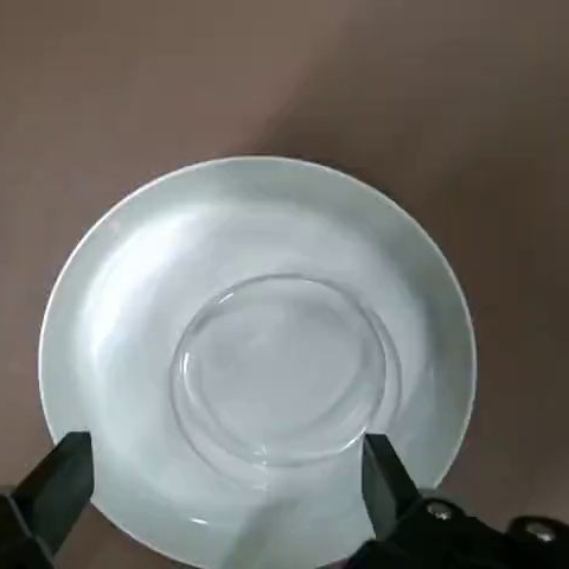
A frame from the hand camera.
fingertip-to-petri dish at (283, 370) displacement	2.1 cm to the right, 0.8 cm up and 5.3 cm forward
